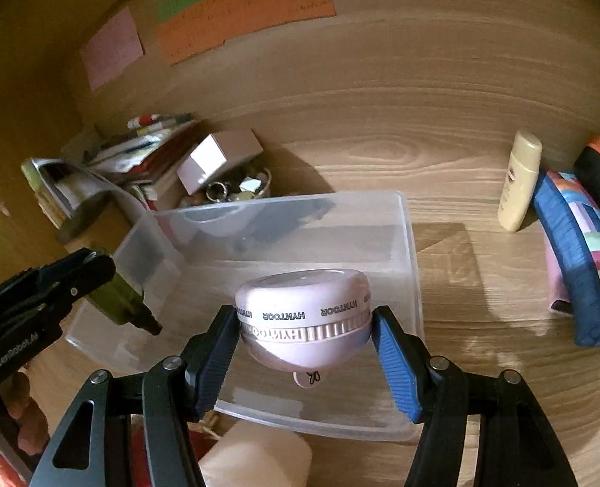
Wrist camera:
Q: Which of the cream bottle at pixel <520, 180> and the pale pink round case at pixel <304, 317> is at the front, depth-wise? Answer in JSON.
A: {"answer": "pale pink round case"}
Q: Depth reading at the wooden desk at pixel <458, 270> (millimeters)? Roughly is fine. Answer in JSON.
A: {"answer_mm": 204}
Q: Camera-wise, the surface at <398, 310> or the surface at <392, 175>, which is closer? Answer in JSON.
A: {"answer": "surface at <398, 310>"}
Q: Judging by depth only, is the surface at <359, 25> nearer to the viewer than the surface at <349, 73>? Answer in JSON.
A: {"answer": true}
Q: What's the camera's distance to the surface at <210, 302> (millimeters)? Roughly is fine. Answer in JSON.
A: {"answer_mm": 246}
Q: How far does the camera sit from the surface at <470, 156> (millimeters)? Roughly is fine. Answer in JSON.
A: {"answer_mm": 224}
